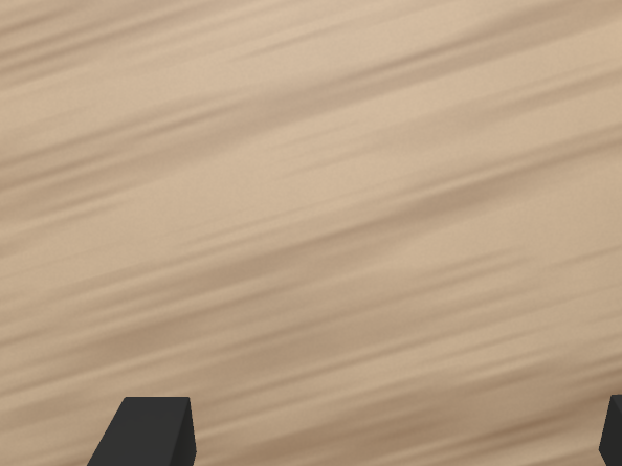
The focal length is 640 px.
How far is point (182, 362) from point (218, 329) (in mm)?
12

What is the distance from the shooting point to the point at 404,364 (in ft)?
0.52

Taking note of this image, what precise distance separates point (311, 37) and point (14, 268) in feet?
0.30

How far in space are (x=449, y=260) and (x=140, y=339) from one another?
0.257 feet

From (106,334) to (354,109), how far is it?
0.08 m

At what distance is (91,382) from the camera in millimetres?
163

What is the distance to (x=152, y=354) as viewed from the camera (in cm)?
16.1

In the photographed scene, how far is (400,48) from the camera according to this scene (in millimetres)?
148

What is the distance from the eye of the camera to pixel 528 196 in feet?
0.49

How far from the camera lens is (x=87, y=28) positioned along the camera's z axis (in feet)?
0.50

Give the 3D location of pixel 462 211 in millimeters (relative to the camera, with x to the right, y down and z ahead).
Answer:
(36, -5, 152)

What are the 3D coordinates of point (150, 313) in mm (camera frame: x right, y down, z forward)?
(-39, 20, 160)

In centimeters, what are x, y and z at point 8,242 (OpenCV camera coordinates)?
(-7.4, 0.2, 16.0)

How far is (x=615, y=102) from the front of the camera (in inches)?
5.77

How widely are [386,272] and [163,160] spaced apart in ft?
0.20

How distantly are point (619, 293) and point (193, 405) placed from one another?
10.8cm

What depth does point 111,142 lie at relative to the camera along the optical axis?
15.5cm

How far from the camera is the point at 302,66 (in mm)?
150
